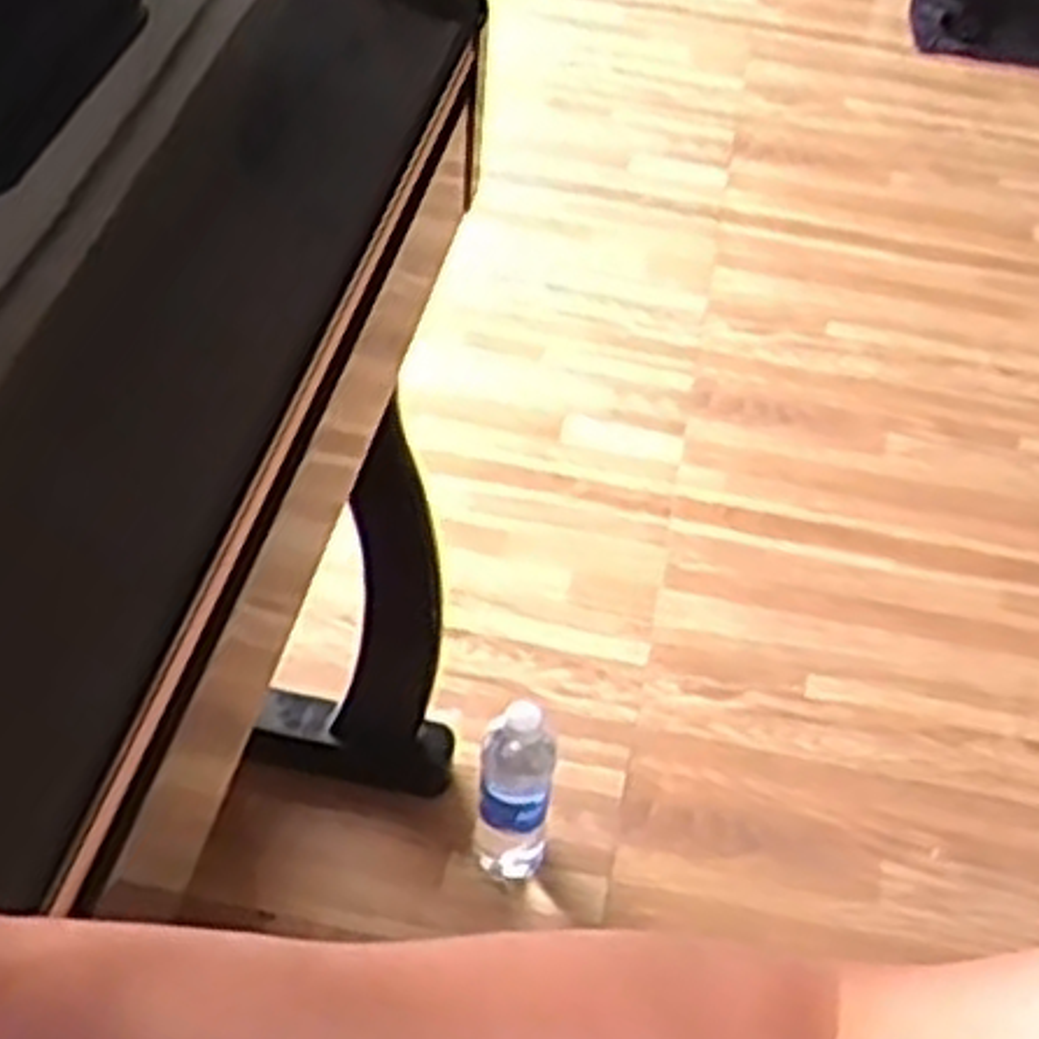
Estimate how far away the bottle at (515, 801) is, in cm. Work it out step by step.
Opposite edges: (526, 699), (502, 880)
Real size ≈ 15.5 cm
Size in pixels = √((526 - 502)² + (880 - 699)²) = 183 px
Focal length ≈ 1400 px
Depth = focal length · real size / size in pixels = 1400 · 15.5 / 183 = 118.6 cm
